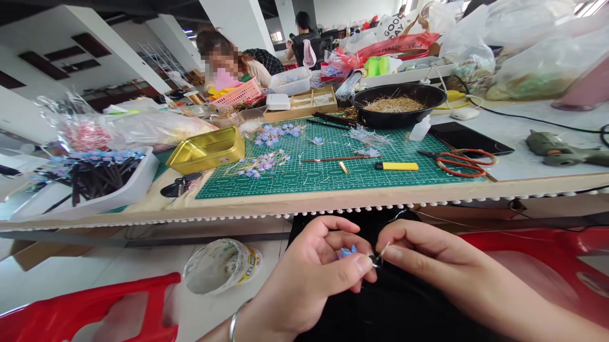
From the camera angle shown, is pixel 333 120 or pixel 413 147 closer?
pixel 413 147

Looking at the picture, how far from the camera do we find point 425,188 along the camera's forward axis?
28.0 centimetres

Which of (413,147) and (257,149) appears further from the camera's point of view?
(257,149)

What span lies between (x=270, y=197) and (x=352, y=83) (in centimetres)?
54.5

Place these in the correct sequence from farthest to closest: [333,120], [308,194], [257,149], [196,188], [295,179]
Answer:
[333,120]
[257,149]
[196,188]
[295,179]
[308,194]

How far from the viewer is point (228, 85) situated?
0.622m

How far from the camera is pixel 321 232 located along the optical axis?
0.158 m

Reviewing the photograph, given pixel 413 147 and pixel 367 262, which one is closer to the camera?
pixel 367 262

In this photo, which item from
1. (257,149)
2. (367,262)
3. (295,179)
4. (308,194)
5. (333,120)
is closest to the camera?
(367,262)

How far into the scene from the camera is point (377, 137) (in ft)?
1.343

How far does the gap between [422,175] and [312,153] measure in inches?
10.19

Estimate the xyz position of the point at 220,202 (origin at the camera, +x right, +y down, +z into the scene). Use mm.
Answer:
(-202, 92, 338)

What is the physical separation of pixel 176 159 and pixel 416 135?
697mm

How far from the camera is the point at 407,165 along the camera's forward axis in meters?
0.319

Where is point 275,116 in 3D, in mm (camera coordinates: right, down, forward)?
(-139, -298, 608)

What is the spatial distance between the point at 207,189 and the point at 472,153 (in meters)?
0.604

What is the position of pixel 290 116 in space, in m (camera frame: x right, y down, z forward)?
(-0.075, -0.291, 0.601)

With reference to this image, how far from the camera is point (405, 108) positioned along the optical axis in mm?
443

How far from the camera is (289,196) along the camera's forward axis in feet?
1.017

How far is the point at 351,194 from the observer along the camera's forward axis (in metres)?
0.298

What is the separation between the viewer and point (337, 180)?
0.325m

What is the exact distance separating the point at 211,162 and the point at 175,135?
246 mm
